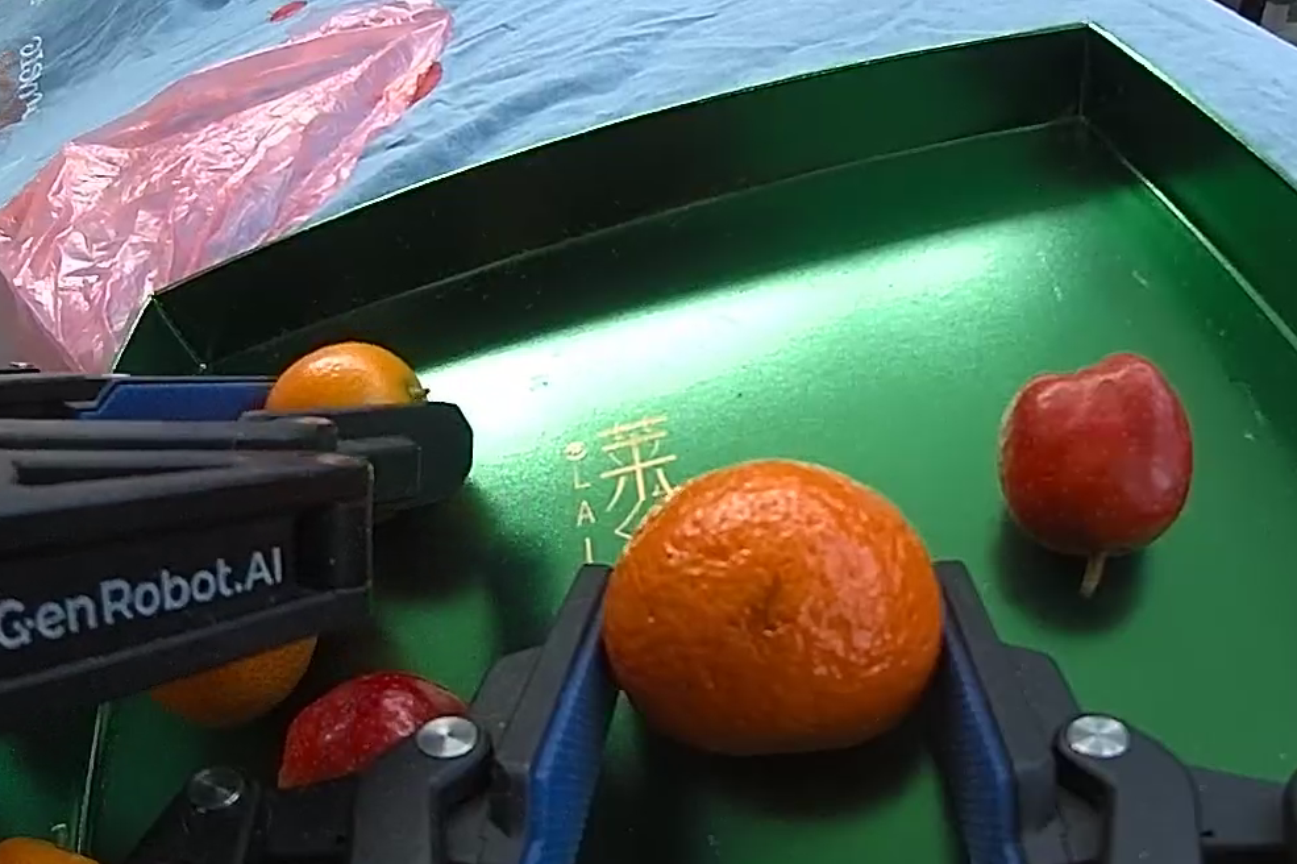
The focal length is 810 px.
**In a mirror-image copy of the picture, is the yellow-orange round fruit @ (776, 603) farther left than the red apple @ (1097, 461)?**
No

**If I tell someone standing where the camera is to look right of the red fruit @ (373, 710) to find the red apple, is that correct advice?**
Yes

**If this photo were printed on thin paper and viewed through the back against a light, would the yellow-orange round fruit @ (776, 603) appear to the left or right of the red fruit @ (373, 710)?**
Left

**Suppose the image is rotated 180 degrees. Which of the red fruit @ (373, 710) or the red apple would end up nearer the top edge?**
The red fruit

